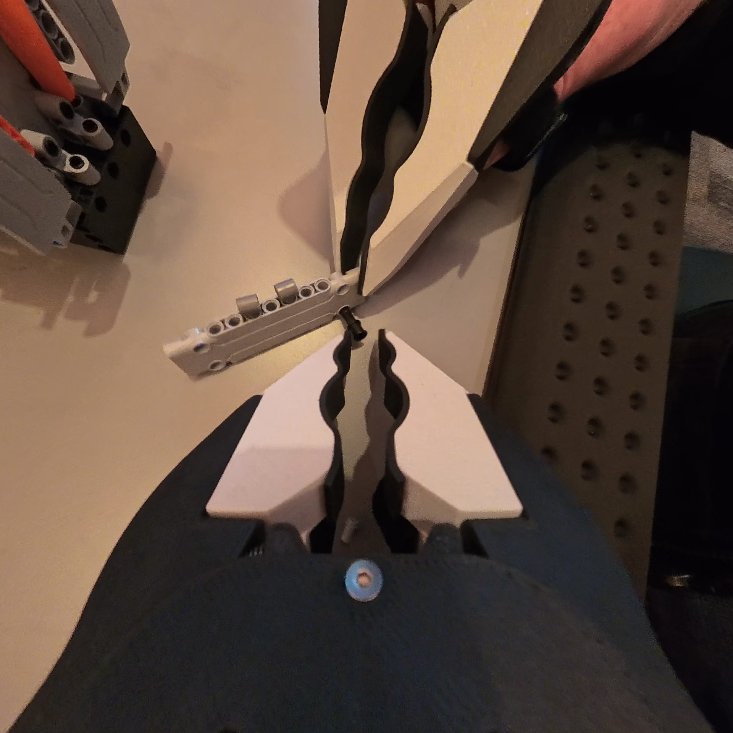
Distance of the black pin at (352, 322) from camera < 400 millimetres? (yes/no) yes
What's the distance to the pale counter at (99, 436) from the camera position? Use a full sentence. Along the camera's viewing axis, the pale counter at (99, 436) is 132 millimetres out.
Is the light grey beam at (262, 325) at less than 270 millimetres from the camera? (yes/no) yes
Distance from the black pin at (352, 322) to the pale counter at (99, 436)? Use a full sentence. The pale counter at (99, 436) and the black pin at (352, 322) sit about 121 millimetres from each other.
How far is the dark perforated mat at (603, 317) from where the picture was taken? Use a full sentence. In this image, the depth of the dark perforated mat at (603, 317) is roughly 164 millimetres.
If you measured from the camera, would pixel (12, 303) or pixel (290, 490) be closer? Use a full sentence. Of pixel (12, 303) and pixel (290, 490), nearest the camera position is pixel (290, 490).
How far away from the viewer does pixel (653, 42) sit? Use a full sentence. The z-distance from the camera to pixel (653, 42) is 125 millimetres.
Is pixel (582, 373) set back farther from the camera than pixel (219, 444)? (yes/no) yes
